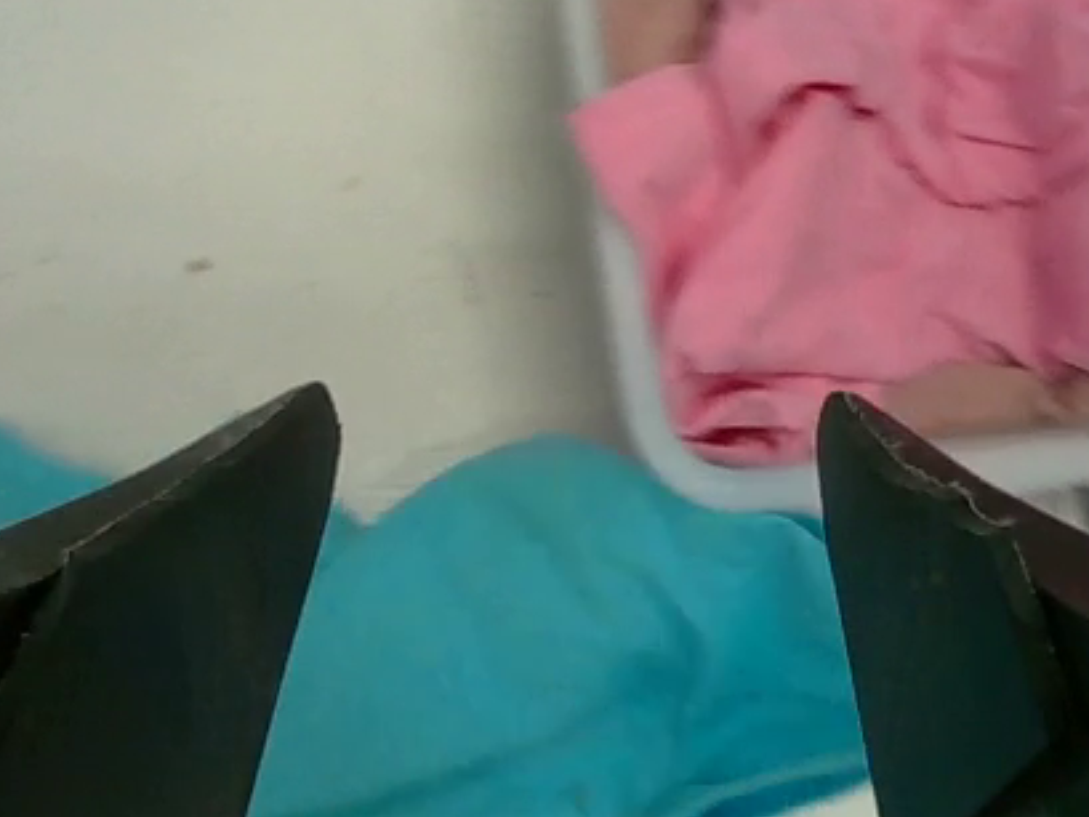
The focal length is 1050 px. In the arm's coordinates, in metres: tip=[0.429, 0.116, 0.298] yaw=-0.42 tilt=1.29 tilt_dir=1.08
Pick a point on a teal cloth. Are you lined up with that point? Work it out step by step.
Teal cloth: at (568, 677)
Going straight down, the gripper lands at: (420, 612)
Gap right in the picture: about 0.058 m
Gap up in the picture: about -0.022 m
Picture right, in the arm's axes = (cos(yaw), sin(yaw)) = (cos(-0.42), sin(-0.42)) = (0.913, -0.408)
Picture up, in the arm's axes = (-sin(yaw), cos(yaw)) = (0.408, 0.913)
Move = gap right * picture right + gap up * picture up = 0.058 * (0.913, -0.408) + (-0.022) * (0.408, 0.913) = (0.044, -0.044) m
Goal = tip + move = (0.429, 0.116) + (0.044, -0.044) = (0.473, 0.072) m
Length of the move = sqrt(0.044^2 + (-0.044)^2) = 0.062 m
Lined up (within 0.02 m)? 0.062 >= 0.02, so no
